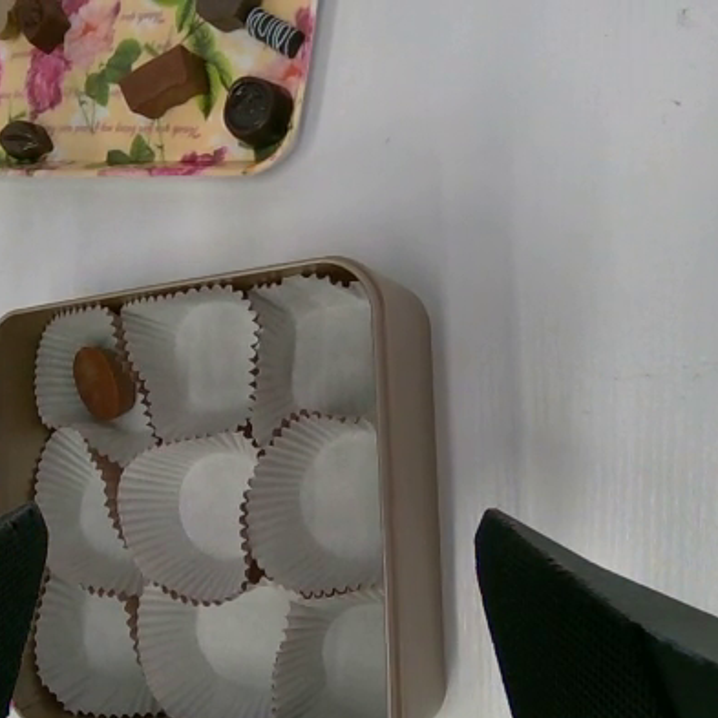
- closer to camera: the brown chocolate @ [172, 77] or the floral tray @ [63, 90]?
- the brown chocolate
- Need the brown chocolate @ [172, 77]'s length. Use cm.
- 3.8 centimetres
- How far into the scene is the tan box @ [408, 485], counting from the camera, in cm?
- 24.8 centimetres
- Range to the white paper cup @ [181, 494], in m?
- 0.329 metres
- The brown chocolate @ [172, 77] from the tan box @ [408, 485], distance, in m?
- 0.203 metres
